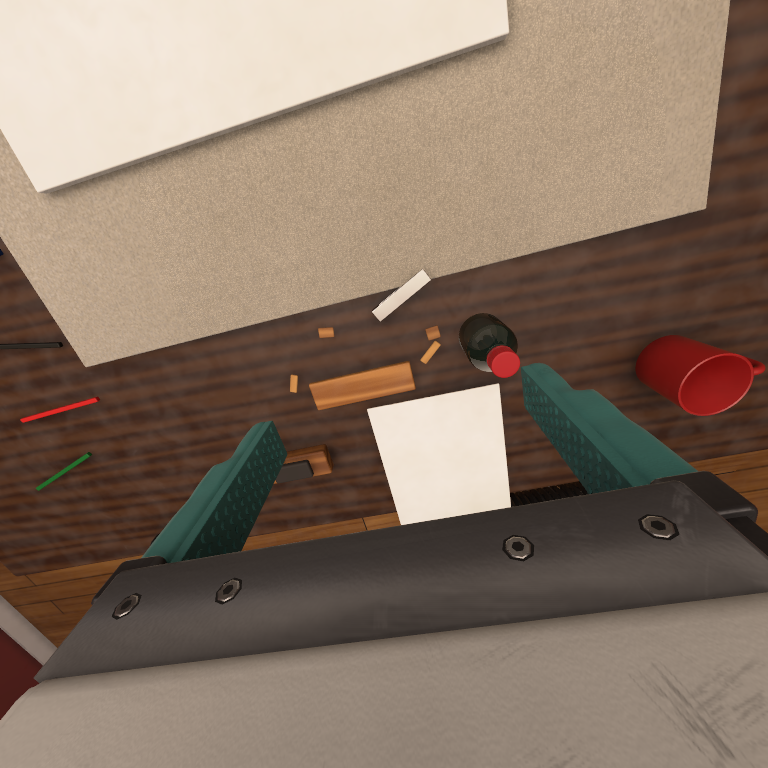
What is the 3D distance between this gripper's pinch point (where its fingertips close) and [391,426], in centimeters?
43.3

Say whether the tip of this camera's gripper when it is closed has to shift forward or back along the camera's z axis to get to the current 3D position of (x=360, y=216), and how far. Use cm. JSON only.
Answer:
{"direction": "forward", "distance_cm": 29.6}

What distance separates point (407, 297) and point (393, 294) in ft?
0.068

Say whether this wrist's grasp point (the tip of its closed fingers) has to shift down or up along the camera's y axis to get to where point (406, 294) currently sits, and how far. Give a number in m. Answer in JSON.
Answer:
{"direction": "up", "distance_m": 0.142}

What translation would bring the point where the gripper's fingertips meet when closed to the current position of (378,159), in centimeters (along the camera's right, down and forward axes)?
(-1.2, -29.3, 26.9)

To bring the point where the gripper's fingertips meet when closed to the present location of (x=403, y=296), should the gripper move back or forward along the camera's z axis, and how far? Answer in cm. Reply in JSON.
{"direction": "forward", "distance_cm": 33.4}

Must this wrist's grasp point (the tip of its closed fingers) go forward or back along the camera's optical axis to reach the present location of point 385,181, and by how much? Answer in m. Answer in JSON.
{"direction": "forward", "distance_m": 0.279}

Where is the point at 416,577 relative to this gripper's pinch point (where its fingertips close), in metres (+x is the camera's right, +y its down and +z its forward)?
(0.000, 0.017, -0.099)

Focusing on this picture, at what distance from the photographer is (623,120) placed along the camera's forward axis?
39.9cm

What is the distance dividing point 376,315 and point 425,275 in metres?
0.090

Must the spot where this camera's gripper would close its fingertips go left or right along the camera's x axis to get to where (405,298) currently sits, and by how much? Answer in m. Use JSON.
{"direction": "right", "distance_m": 0.026}

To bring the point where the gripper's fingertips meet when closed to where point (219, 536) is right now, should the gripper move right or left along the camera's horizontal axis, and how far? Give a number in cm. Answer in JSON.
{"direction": "left", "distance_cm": 5.6}

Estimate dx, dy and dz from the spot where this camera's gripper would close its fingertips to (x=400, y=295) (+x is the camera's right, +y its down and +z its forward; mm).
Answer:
(18, -140, 333)

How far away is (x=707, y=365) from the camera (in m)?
0.497

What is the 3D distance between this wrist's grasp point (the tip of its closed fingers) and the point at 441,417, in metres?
0.431

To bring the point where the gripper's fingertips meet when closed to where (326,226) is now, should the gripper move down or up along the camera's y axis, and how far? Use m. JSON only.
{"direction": "up", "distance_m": 0.225}

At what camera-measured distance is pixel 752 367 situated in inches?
16.93

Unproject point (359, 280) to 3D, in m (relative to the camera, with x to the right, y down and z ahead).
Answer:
(-0.035, -0.148, 0.482)

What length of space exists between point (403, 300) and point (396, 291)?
0.016 meters

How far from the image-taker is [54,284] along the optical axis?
49.7 centimetres
